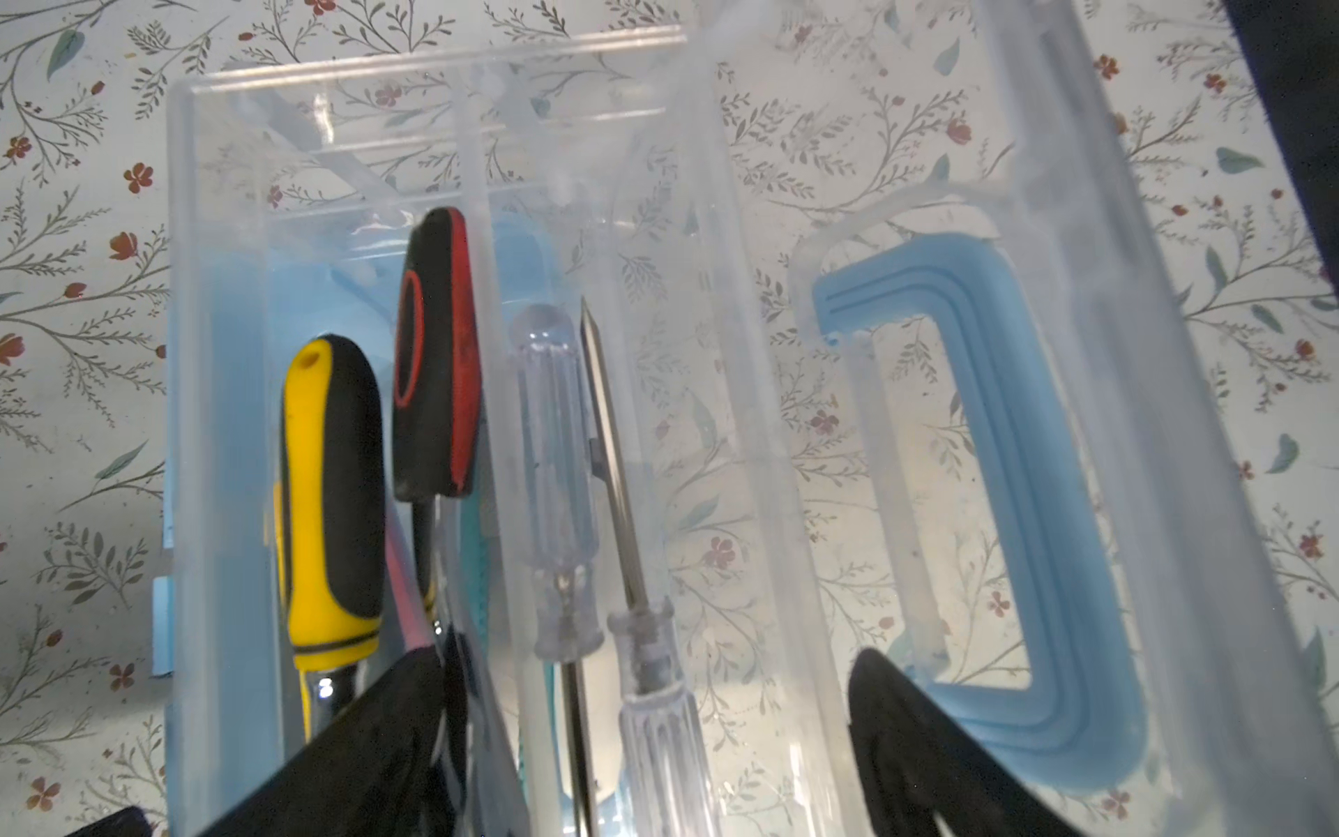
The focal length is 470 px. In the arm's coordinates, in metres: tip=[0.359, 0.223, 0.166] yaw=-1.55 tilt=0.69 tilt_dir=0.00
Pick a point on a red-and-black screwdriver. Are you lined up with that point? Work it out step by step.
Red-and-black screwdriver: pixel (433, 363)
Spot straight below the gripper: (635, 580)
Gap right in the picture ≈ -0.050 m
Gap up in the picture ≈ 0.065 m
Picture right, in the arm's axes = (cos(yaw), sin(yaw)) = (cos(-1.55), sin(-1.55)) = (0.021, -1.000)
Picture up, in the arm's axes = (-sin(yaw), cos(yaw)) = (1.000, 0.021)
Move = gap right × picture right + gap up × picture up = -0.050 × (0.021, -1.000) + 0.065 × (1.000, 0.021) = (0.064, 0.051) m
New position = tip + move = (0.359, 0.223) + (0.064, 0.051) = (0.423, 0.274) m
Length of the move = √(0.064² + 0.051²) = 0.082 m
Lined up (within 0.02 m)? 0.082 ≥ 0.02, so no
